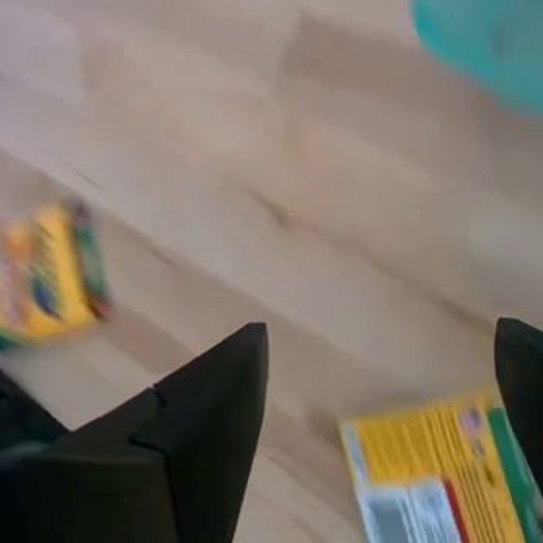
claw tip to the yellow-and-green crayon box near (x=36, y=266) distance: 11 in
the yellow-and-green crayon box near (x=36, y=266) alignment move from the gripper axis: left: 8 in, down: 2 in
